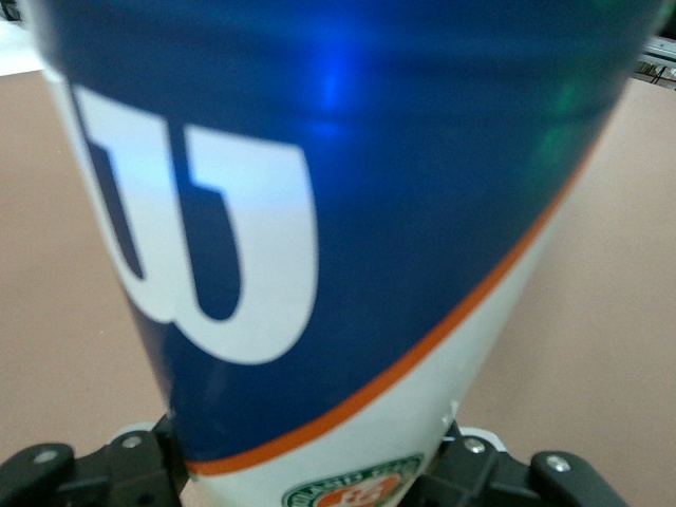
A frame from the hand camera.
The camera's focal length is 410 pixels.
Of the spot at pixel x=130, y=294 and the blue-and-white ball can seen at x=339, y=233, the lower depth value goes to the blue-and-white ball can seen at x=339, y=233.
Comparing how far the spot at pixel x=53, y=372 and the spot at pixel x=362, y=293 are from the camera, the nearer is the spot at pixel x=362, y=293.
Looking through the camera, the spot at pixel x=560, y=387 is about 24.7cm away.
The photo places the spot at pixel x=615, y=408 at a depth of 24.2cm.
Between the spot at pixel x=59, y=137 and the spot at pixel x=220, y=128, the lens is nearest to the spot at pixel x=220, y=128.
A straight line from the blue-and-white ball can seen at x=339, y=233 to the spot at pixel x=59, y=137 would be 42.7cm long.
